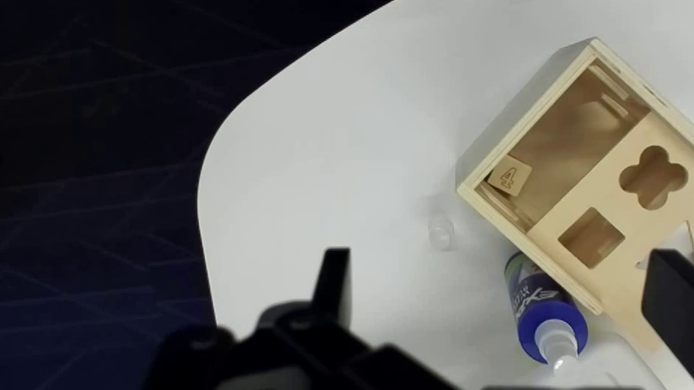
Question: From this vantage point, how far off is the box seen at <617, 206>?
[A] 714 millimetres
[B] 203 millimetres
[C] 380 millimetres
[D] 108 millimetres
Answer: [C] 380 millimetres

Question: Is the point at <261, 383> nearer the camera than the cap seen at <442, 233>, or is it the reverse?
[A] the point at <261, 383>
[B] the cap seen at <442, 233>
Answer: [A] the point at <261, 383>

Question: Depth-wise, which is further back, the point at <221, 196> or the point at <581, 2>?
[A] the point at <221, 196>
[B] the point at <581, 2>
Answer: [A] the point at <221, 196>

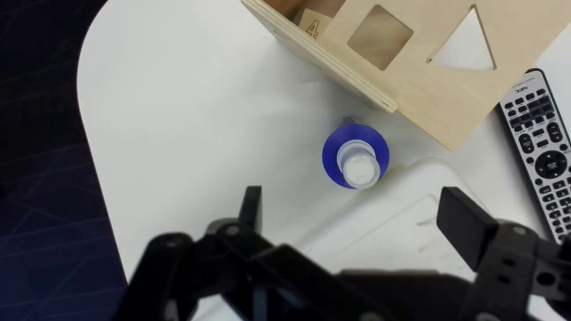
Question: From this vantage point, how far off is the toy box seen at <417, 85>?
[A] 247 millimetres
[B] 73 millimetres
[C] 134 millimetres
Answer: [A] 247 millimetres

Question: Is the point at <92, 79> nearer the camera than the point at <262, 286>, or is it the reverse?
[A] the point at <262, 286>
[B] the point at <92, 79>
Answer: [A] the point at <262, 286>

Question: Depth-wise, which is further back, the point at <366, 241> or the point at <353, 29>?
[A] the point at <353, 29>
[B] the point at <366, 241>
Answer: [B] the point at <366, 241>

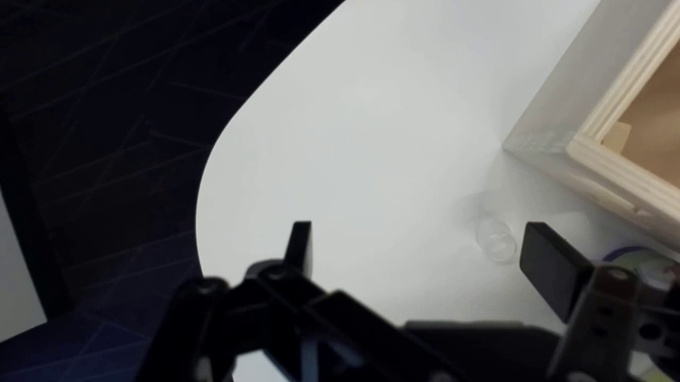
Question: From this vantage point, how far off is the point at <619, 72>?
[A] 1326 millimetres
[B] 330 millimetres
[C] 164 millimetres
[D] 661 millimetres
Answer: [C] 164 millimetres

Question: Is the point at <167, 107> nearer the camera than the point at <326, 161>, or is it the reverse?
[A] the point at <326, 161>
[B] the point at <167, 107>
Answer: [A] the point at <326, 161>

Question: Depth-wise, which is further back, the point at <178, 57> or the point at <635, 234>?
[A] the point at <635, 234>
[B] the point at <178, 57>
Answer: [B] the point at <178, 57>

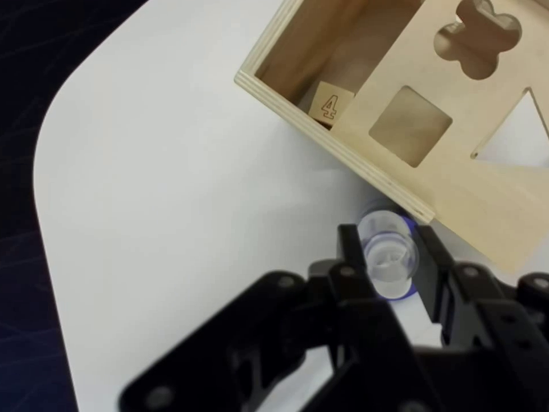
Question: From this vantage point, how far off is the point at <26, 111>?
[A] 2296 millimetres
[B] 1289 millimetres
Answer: [B] 1289 millimetres

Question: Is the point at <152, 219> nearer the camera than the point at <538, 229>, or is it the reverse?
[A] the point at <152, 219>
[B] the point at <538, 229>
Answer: [B] the point at <538, 229>

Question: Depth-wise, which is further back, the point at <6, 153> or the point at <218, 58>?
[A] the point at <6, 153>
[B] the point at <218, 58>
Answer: [A] the point at <6, 153>

